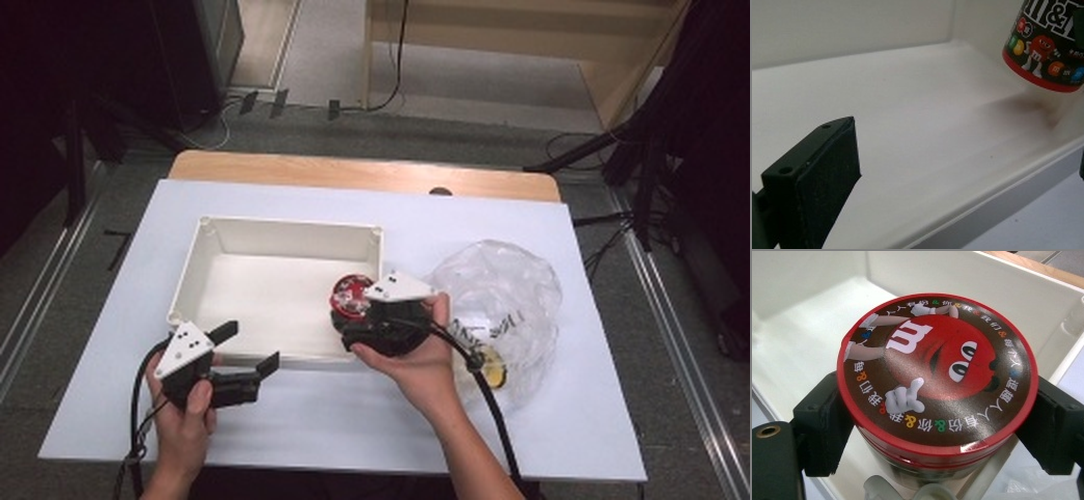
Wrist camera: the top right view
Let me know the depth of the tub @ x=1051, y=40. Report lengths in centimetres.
16.0 centimetres
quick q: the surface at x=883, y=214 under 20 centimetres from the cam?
yes
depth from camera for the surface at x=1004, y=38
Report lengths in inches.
10.4 inches
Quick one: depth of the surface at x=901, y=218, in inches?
5.8 inches
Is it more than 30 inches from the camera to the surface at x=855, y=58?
no
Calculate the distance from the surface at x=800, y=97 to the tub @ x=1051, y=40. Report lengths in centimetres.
18.3 centimetres
